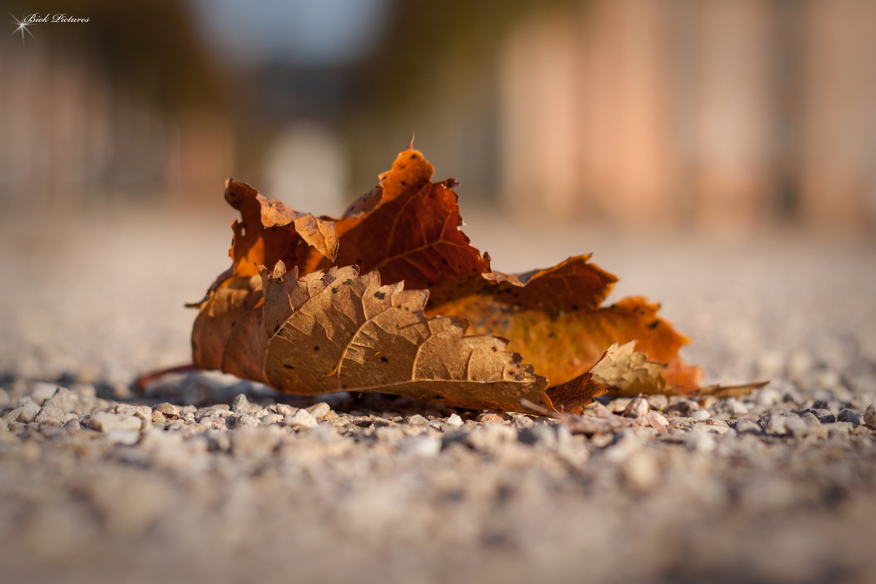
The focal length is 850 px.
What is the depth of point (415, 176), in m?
0.155
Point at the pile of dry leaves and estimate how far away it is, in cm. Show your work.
Position in the image: (424, 312)
Endpoints: (218, 277), (748, 386)
Apparent size = √((748 - 218)² + (386 - 277)²) = 541 px
Physical size ≈ 10.1 cm
Depth = focal length · physical size / apparent size = 850 · 10.1 / 541 = 15.9 cm
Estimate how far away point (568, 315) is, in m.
0.172
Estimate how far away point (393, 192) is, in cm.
15.7
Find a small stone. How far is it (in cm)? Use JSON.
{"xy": [114, 422], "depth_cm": 14.4}
